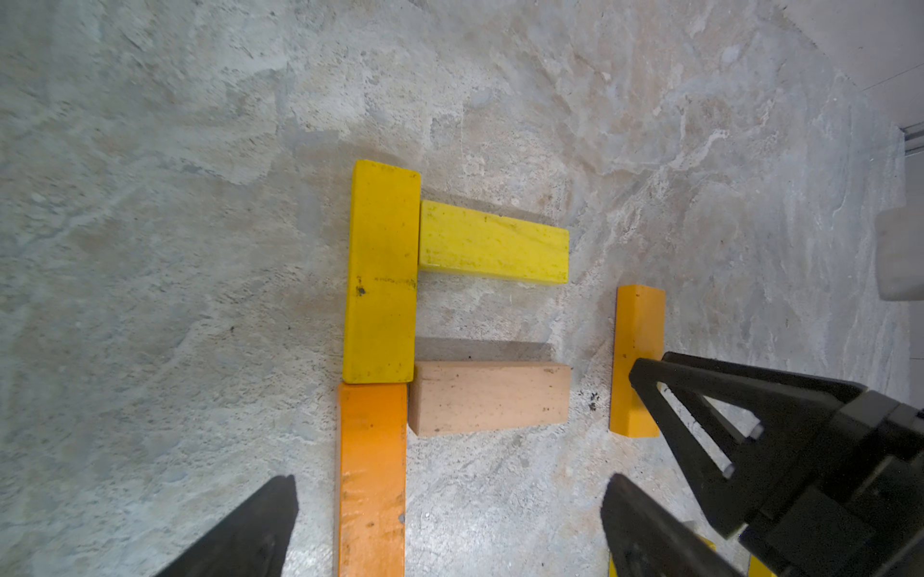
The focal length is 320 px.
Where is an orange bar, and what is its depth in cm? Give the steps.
Pixel: (373, 405)
Endpoints: (339, 479), (405, 480)
Size in the image = √((405 - 339)² + (480 - 479)²) = 66 px
Real size ≈ 2.7 cm
Distance from the camera = focal length · real size / size in the image = 320 · 2.7 / 66 = 13.1 cm
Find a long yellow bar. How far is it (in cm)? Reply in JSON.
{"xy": [640, 301], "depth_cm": 20.0}
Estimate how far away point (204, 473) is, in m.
0.12
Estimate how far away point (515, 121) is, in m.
0.18
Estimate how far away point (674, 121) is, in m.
0.24
